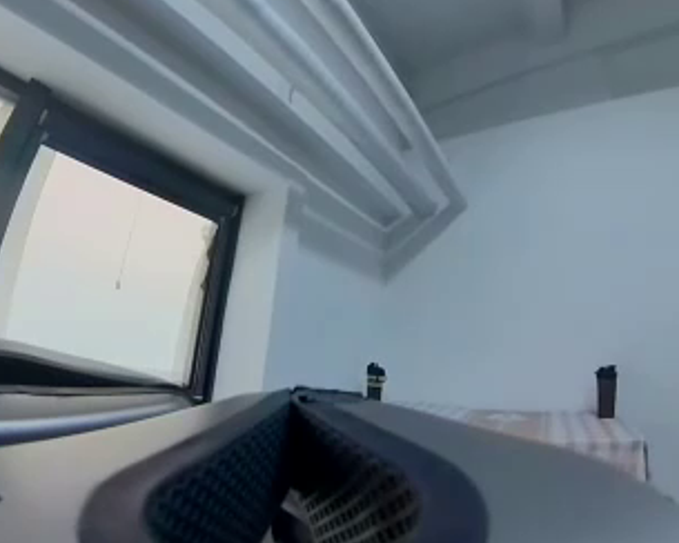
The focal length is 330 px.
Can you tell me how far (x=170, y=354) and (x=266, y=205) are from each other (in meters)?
0.708

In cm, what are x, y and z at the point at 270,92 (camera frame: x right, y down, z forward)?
(-23.9, -64.7, 108.6)

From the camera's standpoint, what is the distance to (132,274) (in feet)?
3.489

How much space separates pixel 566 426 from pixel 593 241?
94.6cm

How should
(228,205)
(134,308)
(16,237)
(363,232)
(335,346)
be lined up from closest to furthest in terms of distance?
(16,237)
(134,308)
(228,205)
(335,346)
(363,232)

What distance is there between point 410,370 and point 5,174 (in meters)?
2.055

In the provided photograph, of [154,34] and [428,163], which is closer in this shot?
[154,34]

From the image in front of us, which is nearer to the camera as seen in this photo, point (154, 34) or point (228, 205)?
point (154, 34)

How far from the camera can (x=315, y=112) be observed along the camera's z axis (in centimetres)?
122.4

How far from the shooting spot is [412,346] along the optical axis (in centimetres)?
198.9

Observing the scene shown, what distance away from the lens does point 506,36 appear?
2.106 meters

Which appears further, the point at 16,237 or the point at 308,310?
the point at 308,310

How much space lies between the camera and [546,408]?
5.034 feet

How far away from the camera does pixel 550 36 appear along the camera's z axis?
1919mm

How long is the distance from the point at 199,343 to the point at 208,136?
30.87 inches

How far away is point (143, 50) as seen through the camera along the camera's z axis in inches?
29.66

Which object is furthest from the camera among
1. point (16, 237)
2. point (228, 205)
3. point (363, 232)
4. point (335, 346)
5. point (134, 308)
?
point (363, 232)

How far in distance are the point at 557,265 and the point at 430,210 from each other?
0.794 meters

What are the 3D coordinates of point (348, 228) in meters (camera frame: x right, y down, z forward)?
(0.052, -0.240, 1.863)

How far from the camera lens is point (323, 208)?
65.60 inches

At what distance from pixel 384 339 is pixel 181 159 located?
1544 millimetres

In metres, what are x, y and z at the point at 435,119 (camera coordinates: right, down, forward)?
(0.729, -1.100, 2.300)

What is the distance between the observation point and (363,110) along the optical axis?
1.310 meters
